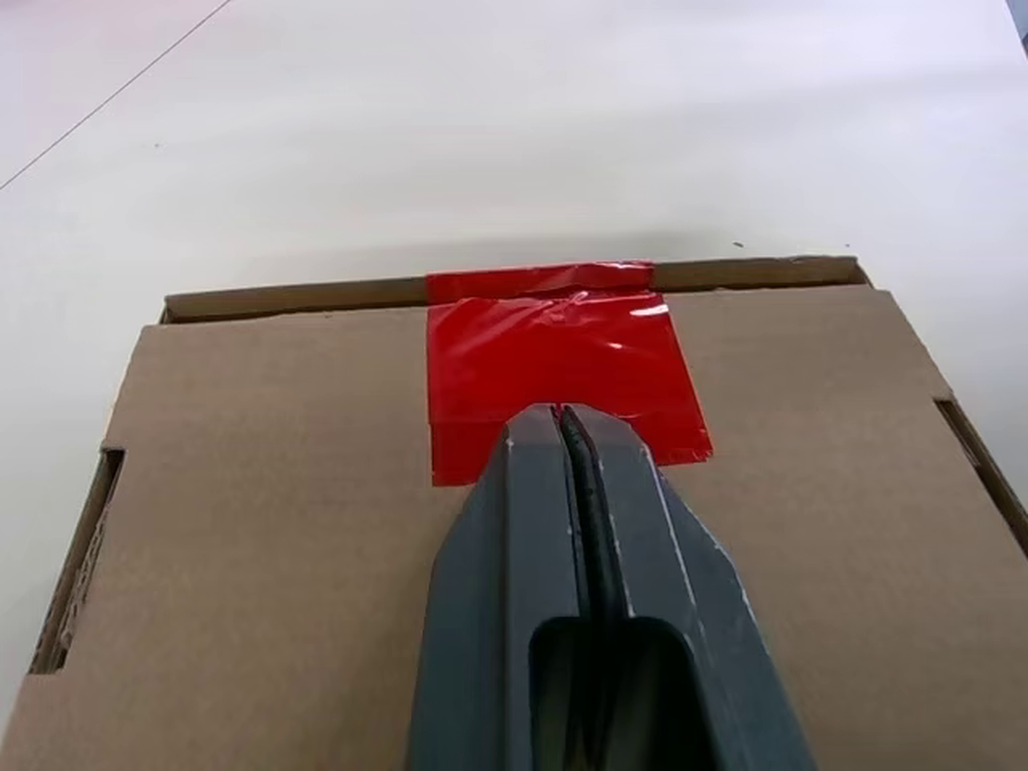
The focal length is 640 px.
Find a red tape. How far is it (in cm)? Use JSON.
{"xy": [562, 355], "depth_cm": 11.6}
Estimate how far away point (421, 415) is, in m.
0.108
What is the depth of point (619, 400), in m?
0.110
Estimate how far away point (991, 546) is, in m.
0.094
